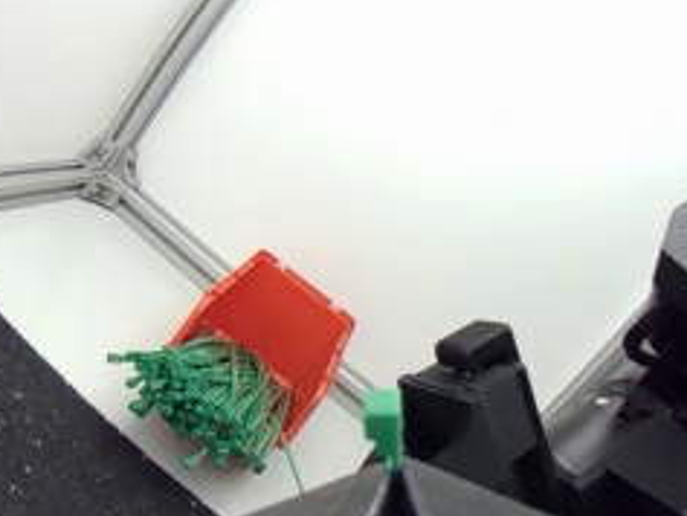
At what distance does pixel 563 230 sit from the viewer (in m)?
0.80

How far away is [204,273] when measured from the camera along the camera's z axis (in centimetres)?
88.2

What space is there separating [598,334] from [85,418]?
628mm

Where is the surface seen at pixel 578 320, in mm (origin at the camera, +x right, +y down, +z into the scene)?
(305, 79, 815)

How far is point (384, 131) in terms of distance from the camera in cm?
83.3

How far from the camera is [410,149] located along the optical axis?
82.9cm

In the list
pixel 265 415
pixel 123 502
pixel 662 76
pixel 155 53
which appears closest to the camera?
pixel 123 502

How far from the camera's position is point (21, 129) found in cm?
71.0

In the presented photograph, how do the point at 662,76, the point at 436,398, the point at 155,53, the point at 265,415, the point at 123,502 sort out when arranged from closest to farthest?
the point at 436,398 < the point at 123,502 < the point at 265,415 < the point at 662,76 < the point at 155,53

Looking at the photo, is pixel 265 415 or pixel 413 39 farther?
pixel 413 39

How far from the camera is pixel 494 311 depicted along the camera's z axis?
0.84m

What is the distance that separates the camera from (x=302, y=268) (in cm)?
89.0

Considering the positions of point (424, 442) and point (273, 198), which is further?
point (273, 198)

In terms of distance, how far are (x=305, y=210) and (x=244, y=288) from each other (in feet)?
0.49

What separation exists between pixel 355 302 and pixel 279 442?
326 mm

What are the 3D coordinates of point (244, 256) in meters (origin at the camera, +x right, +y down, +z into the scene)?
(-0.137, -0.003, 0.906)

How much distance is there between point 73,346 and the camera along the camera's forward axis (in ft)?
1.97

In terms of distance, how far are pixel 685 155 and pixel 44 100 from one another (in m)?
0.79

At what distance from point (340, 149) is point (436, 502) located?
2.593ft

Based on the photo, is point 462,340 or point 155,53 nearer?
point 462,340

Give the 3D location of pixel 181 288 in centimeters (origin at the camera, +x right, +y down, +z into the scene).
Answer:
(-21.4, 3.8, 84.8)

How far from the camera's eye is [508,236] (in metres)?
0.82

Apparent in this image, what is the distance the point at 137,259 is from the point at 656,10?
0.74 meters
